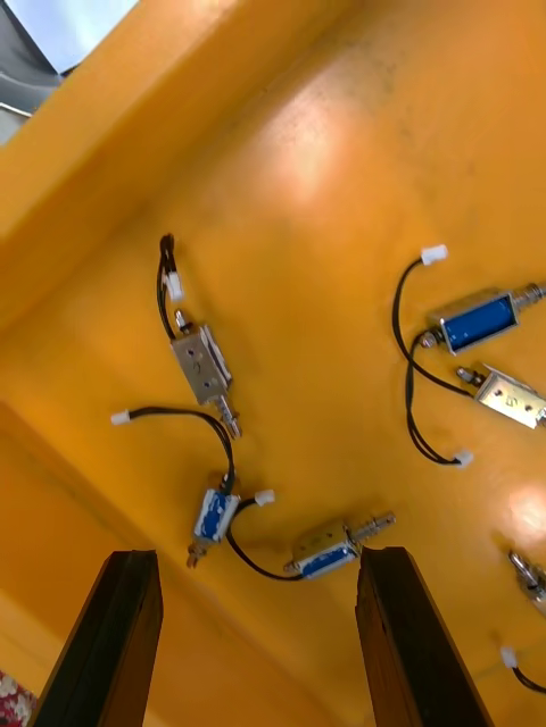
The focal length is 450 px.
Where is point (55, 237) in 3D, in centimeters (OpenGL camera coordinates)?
(-6.6, 3.7, -14.2)

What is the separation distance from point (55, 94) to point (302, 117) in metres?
0.088

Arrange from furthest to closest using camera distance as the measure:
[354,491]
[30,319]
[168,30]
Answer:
[354,491] → [30,319] → [168,30]

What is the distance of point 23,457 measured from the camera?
7.84 inches

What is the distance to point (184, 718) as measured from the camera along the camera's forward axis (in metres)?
0.187

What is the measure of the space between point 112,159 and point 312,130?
0.078 m

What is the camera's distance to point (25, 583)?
0.548 ft

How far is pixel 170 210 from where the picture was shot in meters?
0.175

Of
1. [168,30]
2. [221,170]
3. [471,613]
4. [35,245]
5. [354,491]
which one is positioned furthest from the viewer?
[471,613]

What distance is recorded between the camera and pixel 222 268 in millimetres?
181

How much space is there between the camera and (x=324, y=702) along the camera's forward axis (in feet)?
0.856

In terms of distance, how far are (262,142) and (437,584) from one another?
22.8 cm

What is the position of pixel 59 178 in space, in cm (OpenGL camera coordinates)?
(-5.2, 4.5, -11.4)

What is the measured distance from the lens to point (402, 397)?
0.643 ft

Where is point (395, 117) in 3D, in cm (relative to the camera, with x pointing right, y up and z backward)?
(4.8, 8.5, -16.1)

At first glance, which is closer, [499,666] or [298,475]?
[298,475]

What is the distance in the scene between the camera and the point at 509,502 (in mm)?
212

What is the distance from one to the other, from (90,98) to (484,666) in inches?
12.67

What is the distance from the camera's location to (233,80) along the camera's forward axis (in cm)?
13.5

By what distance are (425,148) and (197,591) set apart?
0.769ft

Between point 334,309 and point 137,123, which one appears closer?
point 137,123

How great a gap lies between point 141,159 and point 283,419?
120mm

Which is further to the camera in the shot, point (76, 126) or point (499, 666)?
point (499, 666)
